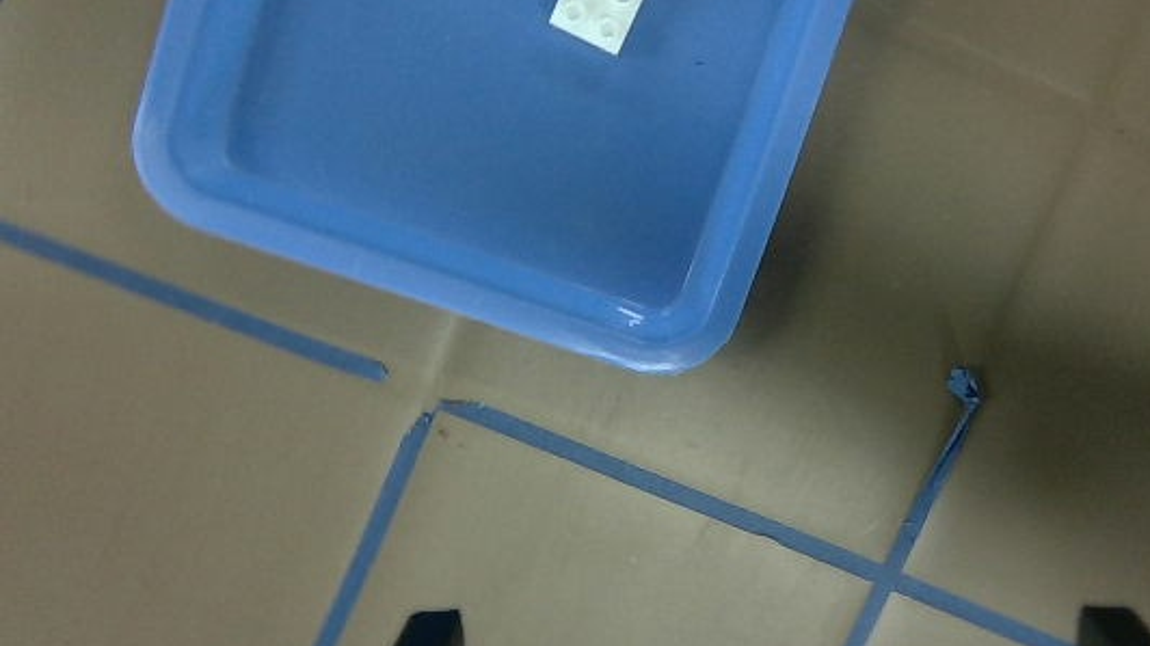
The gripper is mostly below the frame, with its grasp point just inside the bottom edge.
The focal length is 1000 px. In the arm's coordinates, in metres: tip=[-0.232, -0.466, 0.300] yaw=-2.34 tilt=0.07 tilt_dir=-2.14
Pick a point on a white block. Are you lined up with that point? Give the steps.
White block: pixel (597, 3)
Going straight down, the gripper lands at: (688, 328)
Offset right in the picture ≈ -0.035 m
Offset up in the picture ≈ 0.141 m
Picture right, in the arm's axes = (cos(yaw), sin(yaw)) = (cos(-2.34), sin(-2.34)) = (-0.696, -0.718)
Picture up, in the arm's axes = (-sin(yaw), cos(yaw)) = (0.718, -0.696)
Move = offset right × picture right + offset up × picture up = -0.035 × (-0.696, -0.718) + 0.141 × (0.718, -0.696) = (0.126, -0.073) m
New position = tip + move = (-0.232, -0.466) + (0.126, -0.073) = (-0.106, -0.539) m
Distance to move = √(0.126² + (-0.073)²) = 0.146 m
Lined up (within 0.02 m)? 0.146 ≥ 0.02, so no
